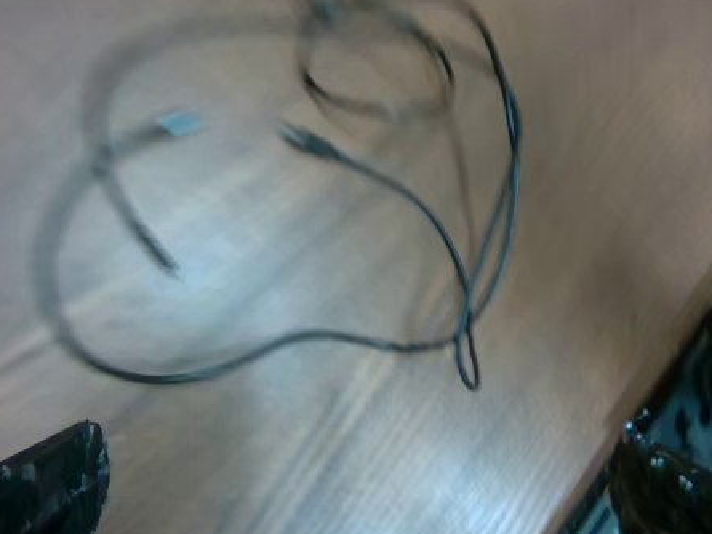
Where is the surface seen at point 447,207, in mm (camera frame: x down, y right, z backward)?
(-48, 73, -412)

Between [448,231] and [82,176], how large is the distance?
0.262 meters

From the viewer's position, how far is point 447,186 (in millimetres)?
415

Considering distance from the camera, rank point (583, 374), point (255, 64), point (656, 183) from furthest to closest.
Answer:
1. point (656, 183)
2. point (583, 374)
3. point (255, 64)

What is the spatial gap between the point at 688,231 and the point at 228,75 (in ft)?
1.412

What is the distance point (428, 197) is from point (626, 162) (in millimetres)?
205

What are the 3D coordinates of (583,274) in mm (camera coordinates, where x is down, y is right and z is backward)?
(6, 194, -438)

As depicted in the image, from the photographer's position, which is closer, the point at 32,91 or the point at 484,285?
the point at 32,91

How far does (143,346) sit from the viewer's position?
1.101ft

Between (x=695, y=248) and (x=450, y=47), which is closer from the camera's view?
(x=450, y=47)

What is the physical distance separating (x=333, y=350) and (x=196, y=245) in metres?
0.119

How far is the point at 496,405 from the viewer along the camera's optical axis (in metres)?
0.398

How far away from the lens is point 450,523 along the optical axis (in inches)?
14.69

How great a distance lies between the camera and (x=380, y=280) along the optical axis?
387 millimetres

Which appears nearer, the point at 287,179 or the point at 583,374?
the point at 287,179

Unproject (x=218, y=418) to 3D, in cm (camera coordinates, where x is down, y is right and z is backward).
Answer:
(9.9, -9.0, -34.1)

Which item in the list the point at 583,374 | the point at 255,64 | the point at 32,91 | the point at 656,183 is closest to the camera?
the point at 32,91

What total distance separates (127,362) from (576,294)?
0.348m

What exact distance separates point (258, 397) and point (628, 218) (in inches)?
13.95

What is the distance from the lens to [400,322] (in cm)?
38.6

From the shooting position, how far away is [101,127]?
0.350 m

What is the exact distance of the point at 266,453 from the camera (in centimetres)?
34.6

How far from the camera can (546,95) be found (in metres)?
0.457
